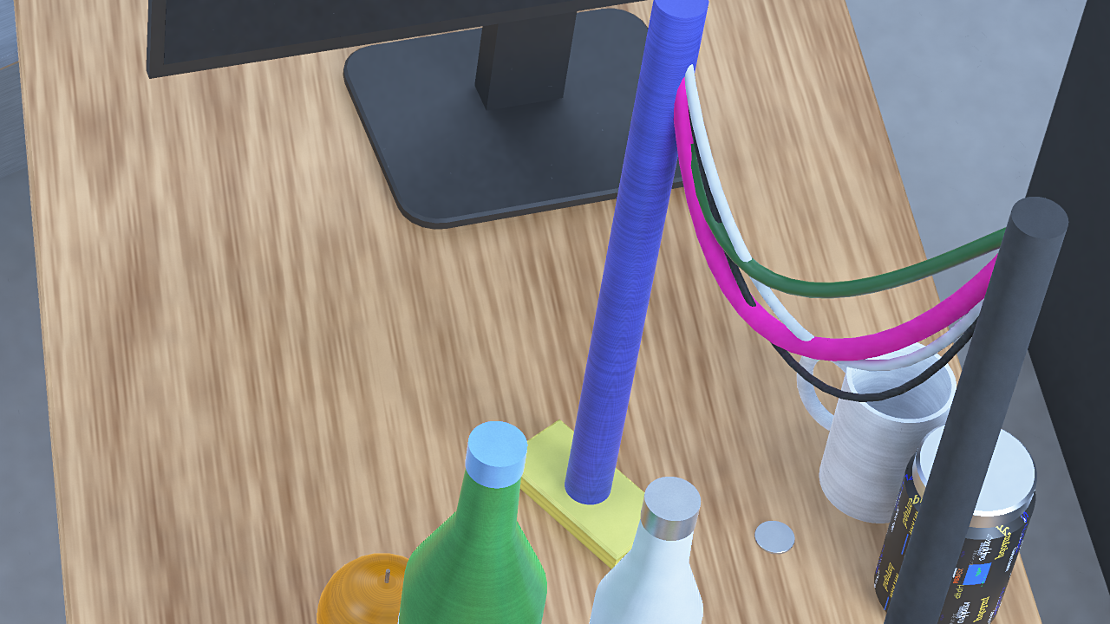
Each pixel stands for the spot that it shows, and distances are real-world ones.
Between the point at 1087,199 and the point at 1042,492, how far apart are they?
0.270 meters

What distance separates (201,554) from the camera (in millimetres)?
2018

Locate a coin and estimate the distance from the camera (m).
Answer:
[774,537], 2.074 m

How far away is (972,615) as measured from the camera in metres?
2.017

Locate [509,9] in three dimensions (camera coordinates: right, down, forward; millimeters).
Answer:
(-30, -196, 2201)

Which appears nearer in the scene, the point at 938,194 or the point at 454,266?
the point at 454,266

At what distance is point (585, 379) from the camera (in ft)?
6.520

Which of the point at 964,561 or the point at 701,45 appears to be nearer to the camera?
the point at 964,561

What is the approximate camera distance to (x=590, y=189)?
7.360 feet

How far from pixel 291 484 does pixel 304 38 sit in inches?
11.58

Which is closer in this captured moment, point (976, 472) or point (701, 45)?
point (976, 472)

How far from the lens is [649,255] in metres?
1.897

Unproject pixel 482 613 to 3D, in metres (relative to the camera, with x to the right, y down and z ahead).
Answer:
(-0.038, 0.156, 1.761)

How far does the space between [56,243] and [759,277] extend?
54.9 centimetres

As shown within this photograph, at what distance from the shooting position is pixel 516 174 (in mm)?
2245

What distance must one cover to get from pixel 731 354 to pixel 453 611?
46.1 centimetres

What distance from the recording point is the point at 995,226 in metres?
3.261

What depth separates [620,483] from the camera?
6.798ft
